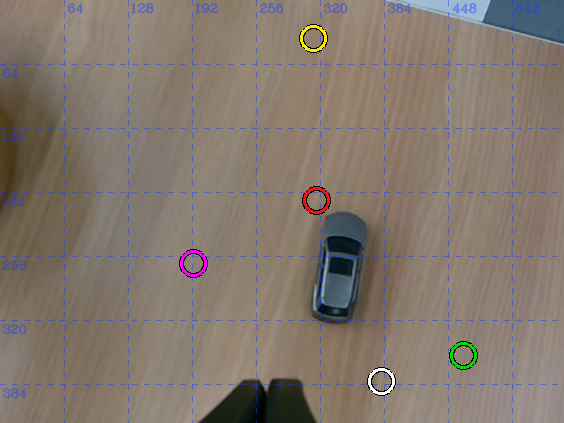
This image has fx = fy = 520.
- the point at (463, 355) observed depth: 30 cm
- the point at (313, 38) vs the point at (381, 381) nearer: the point at (381, 381)
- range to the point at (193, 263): 32 cm
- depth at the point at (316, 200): 33 cm
